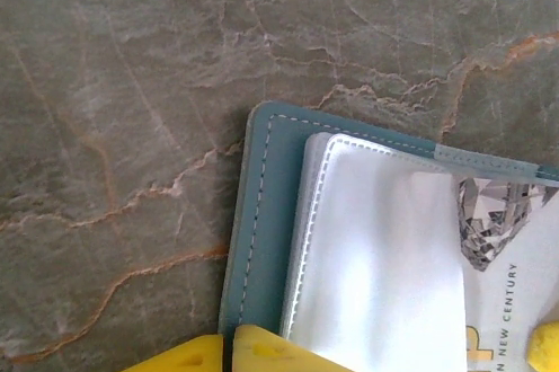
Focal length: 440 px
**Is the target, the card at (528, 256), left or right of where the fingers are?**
right

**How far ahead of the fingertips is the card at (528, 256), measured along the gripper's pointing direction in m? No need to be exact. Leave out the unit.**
0.02

